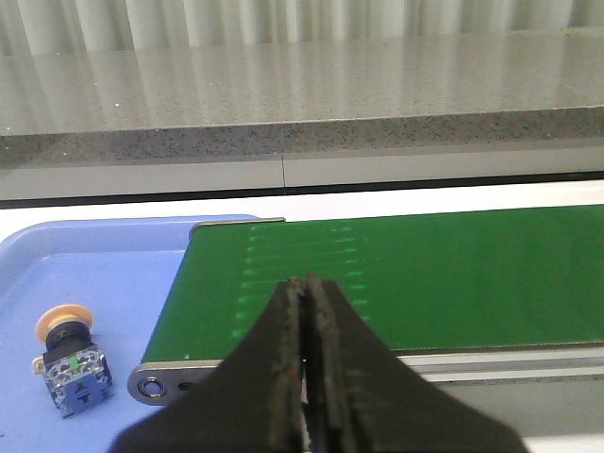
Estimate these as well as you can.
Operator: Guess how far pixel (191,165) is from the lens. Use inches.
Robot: It's about 22.0 in away.
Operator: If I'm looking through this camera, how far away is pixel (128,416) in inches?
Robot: Approximately 11.8 in.
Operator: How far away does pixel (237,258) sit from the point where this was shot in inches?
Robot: About 13.3 in.
